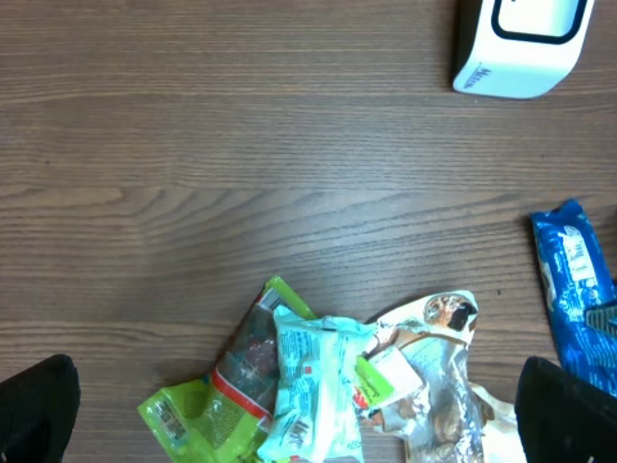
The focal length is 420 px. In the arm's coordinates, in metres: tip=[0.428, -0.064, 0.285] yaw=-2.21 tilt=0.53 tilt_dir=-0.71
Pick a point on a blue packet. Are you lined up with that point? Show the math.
Blue packet: at (597, 358)
Going straight down, the gripper lands at: (277, 292)
Offset right in the image ≈ 0.281 m
Offset up in the image ≈ -0.055 m
Image right, in the arm's axes = (cos(yaw), sin(yaw)) = (cos(-2.21), sin(-2.21)) = (-0.597, -0.803)
Image up, in the arm's axes = (-sin(yaw), cos(yaw)) = (0.803, -0.597)
Move = offset right × image right + offset up × image up = 0.281 × (-0.597, -0.803) + (-0.055) × (0.803, -0.597) = (-0.212, -0.193) m
Goal = tip + move = (0.428, -0.064) + (-0.212, -0.193) = (0.216, -0.257) m
Length of the move = √((-0.212)² + (-0.193)²) = 0.287 m
Lined up (within 0.02 m)? 0.287 ≥ 0.02, so no
